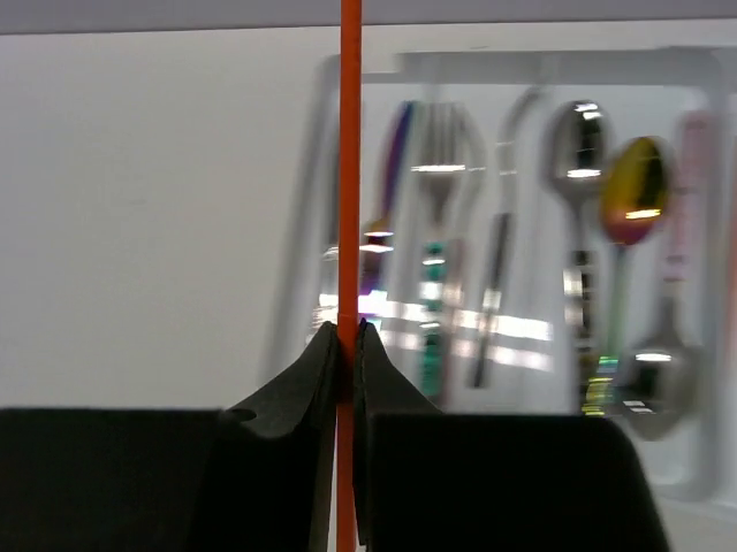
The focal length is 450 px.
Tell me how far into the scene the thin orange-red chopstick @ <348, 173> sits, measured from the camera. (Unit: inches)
4.5 inches
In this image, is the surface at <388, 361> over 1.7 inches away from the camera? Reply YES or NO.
YES
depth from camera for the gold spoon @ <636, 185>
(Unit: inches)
10.6 inches
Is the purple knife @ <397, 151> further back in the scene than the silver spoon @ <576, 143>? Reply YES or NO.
YES
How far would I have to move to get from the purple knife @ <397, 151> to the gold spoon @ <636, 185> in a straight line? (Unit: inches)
6.2 inches
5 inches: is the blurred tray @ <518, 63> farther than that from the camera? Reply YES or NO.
YES
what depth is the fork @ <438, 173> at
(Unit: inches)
12.5 inches
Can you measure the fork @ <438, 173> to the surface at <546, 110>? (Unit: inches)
3.4 inches
